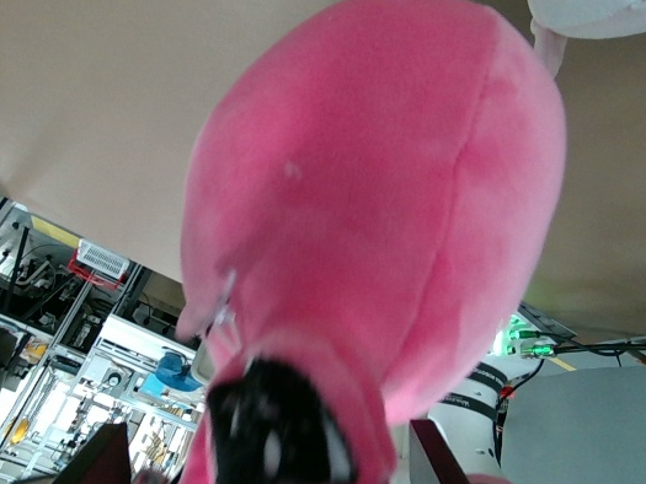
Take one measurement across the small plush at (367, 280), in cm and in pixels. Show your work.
Physical size: about 14.8 cm
Opposite edges: (182, 257), (519, 299)
Apparent size = sqrt((519 - 182)^2 + (299 - 257)^2) = 340 px
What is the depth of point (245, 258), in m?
0.191
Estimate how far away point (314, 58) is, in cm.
20.3
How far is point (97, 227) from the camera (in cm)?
119.6
